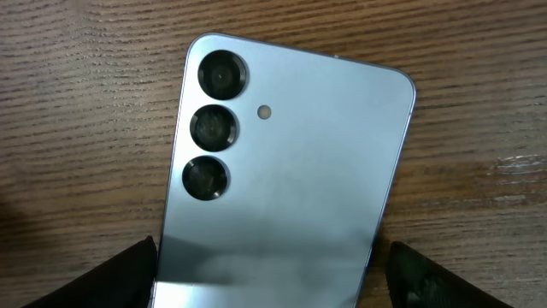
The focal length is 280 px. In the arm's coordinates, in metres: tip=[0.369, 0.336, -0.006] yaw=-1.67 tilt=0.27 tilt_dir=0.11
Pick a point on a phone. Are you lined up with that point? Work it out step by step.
Phone: pixel (293, 119)
Spot straight below the gripper: (270, 255)
Gap right in the image: about 0.007 m
Gap up in the image: about 0.046 m
Image right, in the arm's axes = (cos(yaw), sin(yaw)) = (cos(-1.67), sin(-1.67)) = (-0.099, -0.995)
Image up, in the arm's axes = (-sin(yaw), cos(yaw)) = (0.995, -0.099)
Move = gap right * image right + gap up * image up = 0.007 * (-0.099, -0.995) + 0.046 * (0.995, -0.099) = (0.045, -0.012) m
New position = tip + move = (0.369, 0.336) + (0.045, -0.012) = (0.414, 0.324) m
Distance to move = sqrt(0.045^2 + (-0.012)^2) = 0.047 m
Lined up (within 0.02 m)? 0.047 >= 0.02, so no
